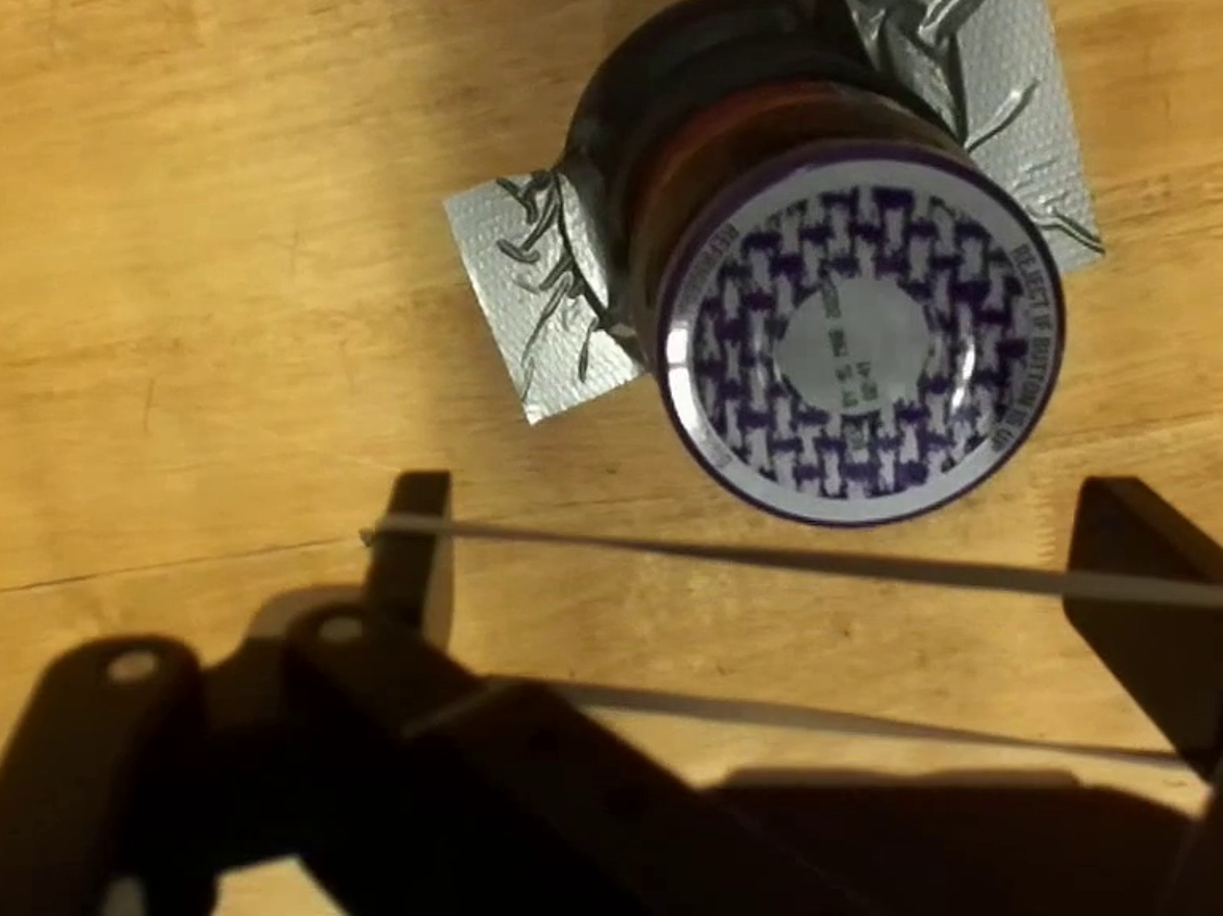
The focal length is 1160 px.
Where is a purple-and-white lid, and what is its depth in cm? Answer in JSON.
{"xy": [861, 291], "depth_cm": 18.9}
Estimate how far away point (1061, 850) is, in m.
0.088
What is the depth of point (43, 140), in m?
0.322
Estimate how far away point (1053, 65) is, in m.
0.298
